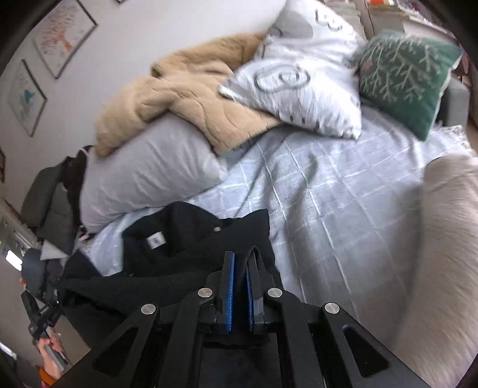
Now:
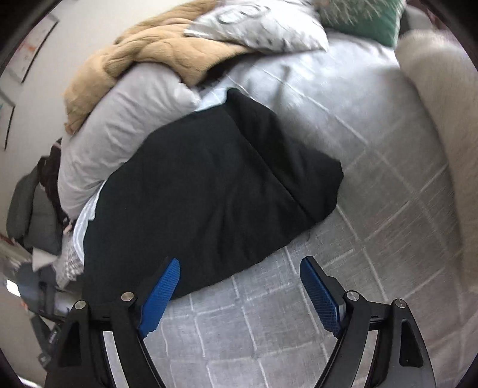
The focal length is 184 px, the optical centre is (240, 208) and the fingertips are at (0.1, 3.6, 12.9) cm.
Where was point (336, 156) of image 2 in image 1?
[323, 295]
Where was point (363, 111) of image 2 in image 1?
[360, 257]
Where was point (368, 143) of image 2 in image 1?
[350, 293]
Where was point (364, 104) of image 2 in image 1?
[366, 247]
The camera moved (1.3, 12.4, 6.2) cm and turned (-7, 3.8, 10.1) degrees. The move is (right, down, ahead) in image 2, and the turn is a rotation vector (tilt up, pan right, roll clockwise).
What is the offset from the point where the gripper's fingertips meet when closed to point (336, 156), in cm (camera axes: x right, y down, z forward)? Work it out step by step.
Match in image 1: (323, 295)
Lens distortion: too large to triangulate
Depth by eye: about 17.4 cm
Right of the camera: about 10.4 cm
Down from the camera: about -5.6 cm
From the fingertips = (right, down, depth) - fingertips = (10.4, -5.6, 17.4) - (0.1, 3.6, 12.9) = (10.3, -9.2, 4.5) cm
Is that point where the fingertips would close? no
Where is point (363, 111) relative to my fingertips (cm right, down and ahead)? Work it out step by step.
Match in image 1: (360, 257)
Lens distortion: too large to triangulate
Depth by eye: about 14.5 cm
Right of the camera: about 13.3 cm
Down from the camera: about -10.5 cm
From the fingertips = (right, down, depth) - fingertips = (13.3, -10.5, 14.5) - (0.1, 3.6, 12.9) = (13.2, -14.1, 1.6) cm
Is that point where the fingertips would close? no
